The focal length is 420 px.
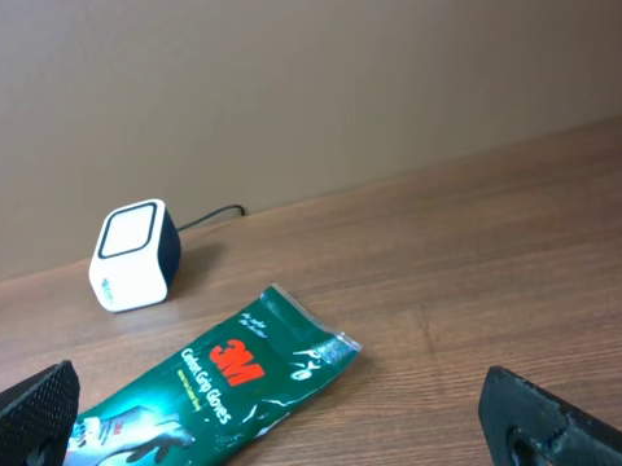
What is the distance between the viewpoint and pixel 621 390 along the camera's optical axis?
0.853 ft

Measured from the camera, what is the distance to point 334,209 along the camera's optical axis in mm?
568

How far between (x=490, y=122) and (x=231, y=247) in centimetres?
38.5

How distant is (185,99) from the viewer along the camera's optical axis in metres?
0.547

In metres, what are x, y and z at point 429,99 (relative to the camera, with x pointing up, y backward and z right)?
(0.176, -0.561, 0.154)

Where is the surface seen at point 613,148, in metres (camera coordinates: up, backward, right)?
(0.099, -0.513, 0.351)

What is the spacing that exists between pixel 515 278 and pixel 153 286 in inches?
14.36

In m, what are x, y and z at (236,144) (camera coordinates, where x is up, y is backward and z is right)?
(0.124, -0.581, -0.105)

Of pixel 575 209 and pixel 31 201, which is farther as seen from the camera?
pixel 31 201

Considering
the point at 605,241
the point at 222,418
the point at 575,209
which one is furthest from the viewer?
the point at 575,209

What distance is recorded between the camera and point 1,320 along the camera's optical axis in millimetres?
555

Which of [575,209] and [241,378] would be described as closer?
[241,378]

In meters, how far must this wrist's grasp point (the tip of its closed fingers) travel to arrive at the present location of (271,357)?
0.244

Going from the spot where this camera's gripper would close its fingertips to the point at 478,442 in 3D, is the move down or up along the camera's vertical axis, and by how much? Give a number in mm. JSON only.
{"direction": "down", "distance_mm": 88}

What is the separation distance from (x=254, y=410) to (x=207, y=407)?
0.038 meters

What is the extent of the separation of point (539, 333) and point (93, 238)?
0.613 m

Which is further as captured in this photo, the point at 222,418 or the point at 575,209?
the point at 575,209

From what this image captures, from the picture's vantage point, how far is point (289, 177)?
0.609 meters

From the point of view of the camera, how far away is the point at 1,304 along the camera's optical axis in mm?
597

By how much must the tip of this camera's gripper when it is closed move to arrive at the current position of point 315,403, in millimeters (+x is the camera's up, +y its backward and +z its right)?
(-89, -210, 10)

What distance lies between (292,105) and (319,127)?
0.047 m

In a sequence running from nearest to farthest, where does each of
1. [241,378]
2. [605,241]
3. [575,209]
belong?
1. [241,378]
2. [605,241]
3. [575,209]

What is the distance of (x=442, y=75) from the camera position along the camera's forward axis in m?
0.547

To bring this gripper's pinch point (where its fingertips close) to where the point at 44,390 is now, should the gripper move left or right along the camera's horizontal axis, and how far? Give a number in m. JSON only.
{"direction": "left", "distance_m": 0.045}

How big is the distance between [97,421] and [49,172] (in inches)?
16.55

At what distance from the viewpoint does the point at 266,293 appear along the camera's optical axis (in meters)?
0.407

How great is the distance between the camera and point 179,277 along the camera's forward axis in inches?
20.52
